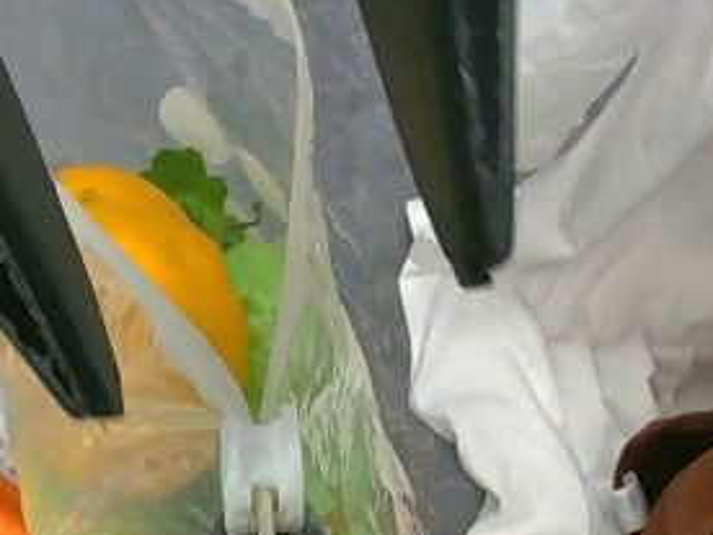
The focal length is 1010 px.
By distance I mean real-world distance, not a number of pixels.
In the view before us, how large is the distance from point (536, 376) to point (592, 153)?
0.438 ft

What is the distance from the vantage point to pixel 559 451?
52.1 centimetres

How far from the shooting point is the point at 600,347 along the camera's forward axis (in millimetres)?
569

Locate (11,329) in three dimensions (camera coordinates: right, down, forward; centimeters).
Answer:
(-3.3, 0.6, 9.5)

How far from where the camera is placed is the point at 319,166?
58.3 cm

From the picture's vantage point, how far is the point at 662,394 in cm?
56.2

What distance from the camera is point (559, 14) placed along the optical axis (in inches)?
14.70

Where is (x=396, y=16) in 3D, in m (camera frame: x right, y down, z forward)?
(0.004, -0.024, 0.100)

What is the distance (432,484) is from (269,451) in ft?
1.37

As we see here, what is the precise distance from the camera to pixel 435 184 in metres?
0.11

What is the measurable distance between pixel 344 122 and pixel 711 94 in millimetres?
245

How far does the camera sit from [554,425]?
1.741ft

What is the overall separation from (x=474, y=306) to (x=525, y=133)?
5.71 inches

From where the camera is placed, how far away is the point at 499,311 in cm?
54.6

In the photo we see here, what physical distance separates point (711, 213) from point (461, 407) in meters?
0.16

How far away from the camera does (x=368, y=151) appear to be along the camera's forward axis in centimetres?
59.4

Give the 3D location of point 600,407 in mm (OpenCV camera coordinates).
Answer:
(131, 76, 550)

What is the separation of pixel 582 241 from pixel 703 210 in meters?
0.09
